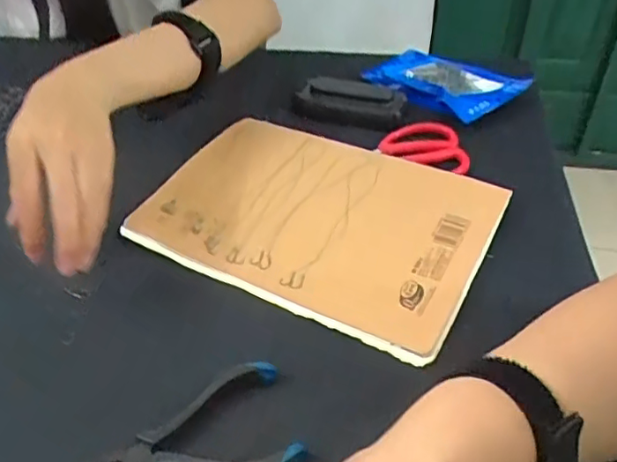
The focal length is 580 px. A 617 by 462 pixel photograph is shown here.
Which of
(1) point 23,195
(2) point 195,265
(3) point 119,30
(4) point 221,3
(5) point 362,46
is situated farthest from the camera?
(5) point 362,46

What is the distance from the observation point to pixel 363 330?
384 mm

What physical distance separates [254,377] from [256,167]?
0.210m

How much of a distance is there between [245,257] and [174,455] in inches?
6.19

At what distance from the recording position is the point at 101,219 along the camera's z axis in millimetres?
386

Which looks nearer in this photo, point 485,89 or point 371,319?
point 371,319

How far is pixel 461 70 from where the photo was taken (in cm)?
64.2

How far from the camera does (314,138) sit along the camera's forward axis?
1.767 feet

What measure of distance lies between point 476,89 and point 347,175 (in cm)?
21.5

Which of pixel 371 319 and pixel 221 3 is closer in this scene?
pixel 371 319

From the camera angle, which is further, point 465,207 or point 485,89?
point 485,89

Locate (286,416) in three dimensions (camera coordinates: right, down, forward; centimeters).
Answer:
(-1.3, 10.9, 34.1)

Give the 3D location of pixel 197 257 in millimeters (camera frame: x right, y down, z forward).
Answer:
(-84, 20, 443)

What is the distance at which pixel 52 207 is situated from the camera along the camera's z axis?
37.6 cm

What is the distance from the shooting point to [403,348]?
371 mm

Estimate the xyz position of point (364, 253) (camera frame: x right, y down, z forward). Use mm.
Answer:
(41, 17, 432)

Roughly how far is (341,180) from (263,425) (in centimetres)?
22.6

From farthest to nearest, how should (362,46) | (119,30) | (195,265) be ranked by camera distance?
(362,46) → (119,30) → (195,265)

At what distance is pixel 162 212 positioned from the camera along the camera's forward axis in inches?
18.67

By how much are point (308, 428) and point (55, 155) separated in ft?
0.773

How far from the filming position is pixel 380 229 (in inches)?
17.49

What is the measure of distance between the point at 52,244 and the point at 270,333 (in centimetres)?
15.3

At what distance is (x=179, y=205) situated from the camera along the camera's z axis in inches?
18.77
